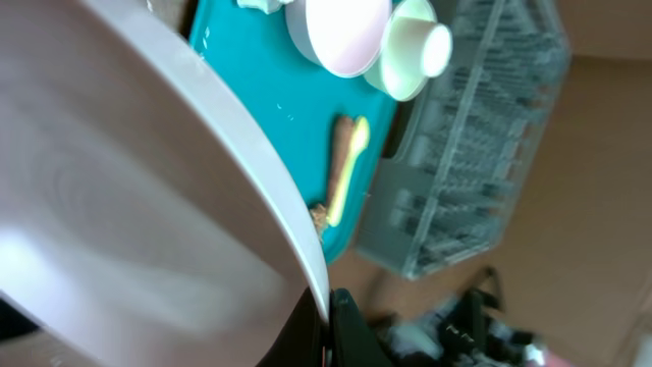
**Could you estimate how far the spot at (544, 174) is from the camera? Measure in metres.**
about 0.944 metres

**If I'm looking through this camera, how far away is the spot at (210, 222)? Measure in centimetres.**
about 11.1 centimetres

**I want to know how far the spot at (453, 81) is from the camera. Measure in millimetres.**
about 464 millimetres

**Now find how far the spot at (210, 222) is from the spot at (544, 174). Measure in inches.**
about 42.0 inches

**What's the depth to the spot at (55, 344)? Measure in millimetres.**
about 266 millimetres

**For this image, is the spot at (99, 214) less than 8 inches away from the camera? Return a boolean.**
true

